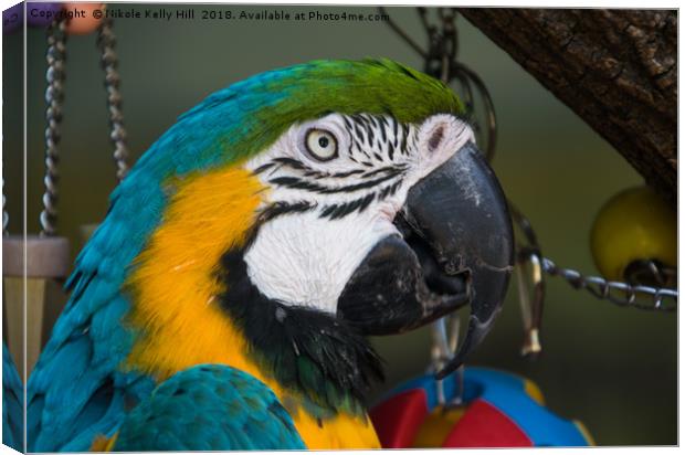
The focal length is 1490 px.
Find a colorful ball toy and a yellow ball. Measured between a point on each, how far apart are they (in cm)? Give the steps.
Colorful ball toy: pixel (474, 416), depth ≈ 76.4 cm
Yellow ball: pixel (633, 232), depth ≈ 78.1 cm
Offset across the image ≈ 12.7 cm
Depth offset = 78.1 − 76.4 = 1.7 cm
Total distance = √(offset across the image² + depth offset²) = √(12.7² + 1.7²) = 12.8 cm
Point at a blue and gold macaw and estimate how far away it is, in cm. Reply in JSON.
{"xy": [272, 265], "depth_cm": 67.7}
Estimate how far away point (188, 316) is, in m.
0.668
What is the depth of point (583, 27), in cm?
71.6
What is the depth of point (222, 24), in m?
0.726
